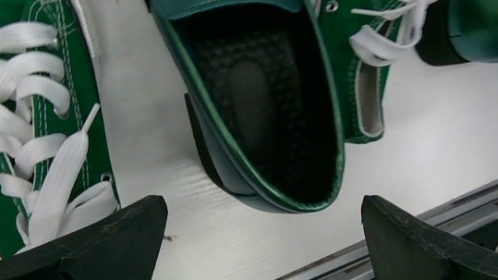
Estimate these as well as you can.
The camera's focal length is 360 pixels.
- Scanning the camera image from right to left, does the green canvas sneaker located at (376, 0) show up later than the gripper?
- no
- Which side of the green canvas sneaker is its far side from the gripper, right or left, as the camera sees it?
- right
